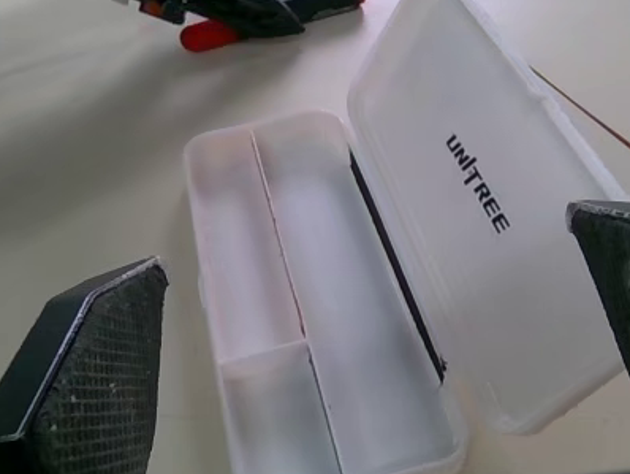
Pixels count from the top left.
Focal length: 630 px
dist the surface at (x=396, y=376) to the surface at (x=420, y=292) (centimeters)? around 3.5 cm
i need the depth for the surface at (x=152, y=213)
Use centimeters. around 30.5 cm
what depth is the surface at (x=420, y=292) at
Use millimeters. around 254 mm
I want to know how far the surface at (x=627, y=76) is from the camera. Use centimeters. around 37.7 cm
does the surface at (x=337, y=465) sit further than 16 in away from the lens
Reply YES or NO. NO
